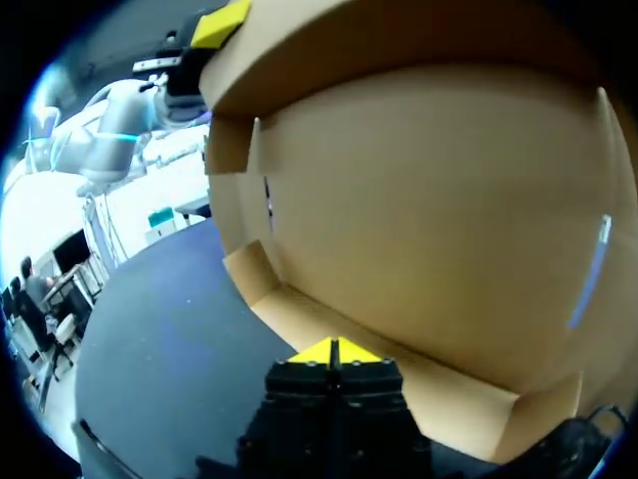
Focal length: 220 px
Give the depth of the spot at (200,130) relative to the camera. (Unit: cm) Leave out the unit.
169.2
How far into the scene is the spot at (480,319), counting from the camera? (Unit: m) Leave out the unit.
0.066
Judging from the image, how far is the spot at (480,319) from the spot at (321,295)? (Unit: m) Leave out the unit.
0.103
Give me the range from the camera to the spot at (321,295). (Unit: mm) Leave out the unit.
145
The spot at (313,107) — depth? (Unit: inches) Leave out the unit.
4.0
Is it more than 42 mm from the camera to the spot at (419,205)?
yes
